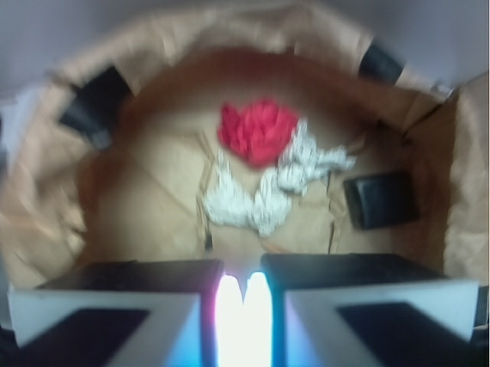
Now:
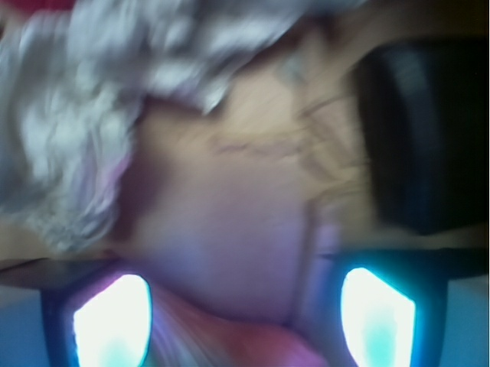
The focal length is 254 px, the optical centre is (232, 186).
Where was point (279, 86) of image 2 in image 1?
[321, 182]
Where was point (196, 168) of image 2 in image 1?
[292, 211]
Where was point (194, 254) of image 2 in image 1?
[292, 242]
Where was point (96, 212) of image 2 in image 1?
[277, 223]
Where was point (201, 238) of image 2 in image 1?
[294, 236]
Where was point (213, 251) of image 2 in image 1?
[298, 241]
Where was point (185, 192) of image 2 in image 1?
[289, 219]
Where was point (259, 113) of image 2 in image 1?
[314, 192]
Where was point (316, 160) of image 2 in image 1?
[334, 209]
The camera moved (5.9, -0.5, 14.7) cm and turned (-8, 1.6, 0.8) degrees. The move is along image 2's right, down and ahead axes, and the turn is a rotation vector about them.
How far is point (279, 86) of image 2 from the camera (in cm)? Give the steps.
Match in image 1: (321, 182)
Lens distortion: small
Corrected for the turn = (321, 182) rotated by (8, -1.6, -0.8) degrees = (314, 145)
Shift in y = 145 - 86 = 59 px
Pixels from centre = 145 - 186 = -41 px
Depth = (focal length * move down - pixels from centre * move ahead) / shift = (254 * (-0.5) - (-41) * 14.7) / 59 = (-127 - (-602.7)) / 59 = 475.7 / 59 = 8.1 cm
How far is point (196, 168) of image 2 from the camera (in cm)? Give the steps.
Match in image 1: (292, 211)
Lens distortion: small
Corrected for the turn = (292, 211) rotated by (8, -1.6, -0.8) degrees = (284, 175)
Shift in x = 284 - 196 = 88 px
Pixels from centre = 284 - 232 = 52 px
Depth = (focal length * move right - pixels from centre * move ahead) / shift = (254 * 5.9 - 52 * 14.7) / 88 = (1498.6 - 764.4) / 88 = 734.2 / 88 = 8.3 cm
